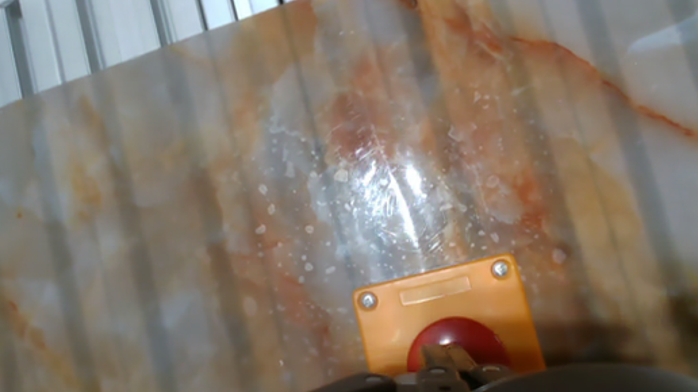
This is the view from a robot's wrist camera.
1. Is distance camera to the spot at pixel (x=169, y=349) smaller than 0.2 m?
No
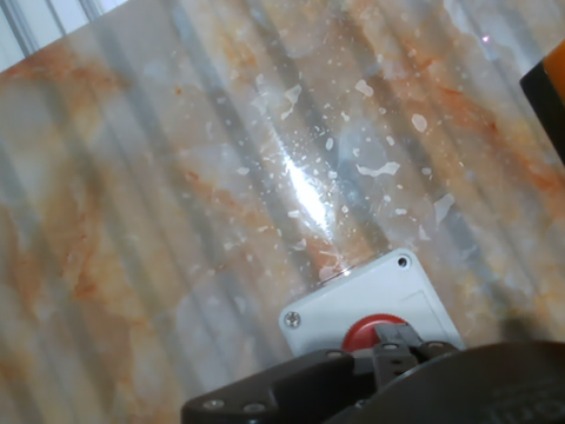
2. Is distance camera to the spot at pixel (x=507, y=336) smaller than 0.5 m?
Yes
